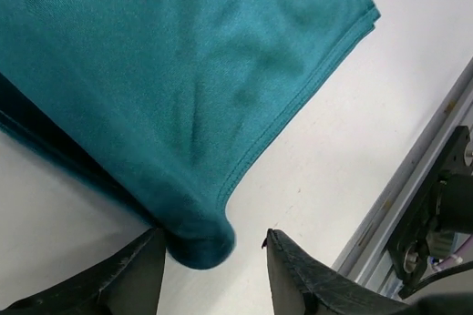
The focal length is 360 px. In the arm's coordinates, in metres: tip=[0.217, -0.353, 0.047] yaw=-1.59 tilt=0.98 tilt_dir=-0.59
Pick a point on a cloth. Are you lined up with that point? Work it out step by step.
Cloth: at (159, 77)
Going straight down, the gripper lands at: (191, 228)
Error right in the picture ~ -0.006 m
Error up in the picture ~ 0.069 m
Picture right, in the arm's axes = (cos(yaw), sin(yaw)) = (cos(-1.59), sin(-1.59)) = (-0.019, -1.000)
Picture up, in the arm's axes = (-sin(yaw), cos(yaw)) = (1.000, -0.019)
Move = error right * picture right + error up * picture up = -0.006 * (-0.019, -1.000) + 0.069 * (1.000, -0.019) = (0.069, 0.005) m
Target = tip + move = (0.217, -0.353) + (0.069, 0.005) = (0.286, -0.348) m
Distance to move = sqrt(0.069**2 + 0.005**2) = 0.069 m
Lined up (within 0.02 m)? 0.069 >= 0.02, so no
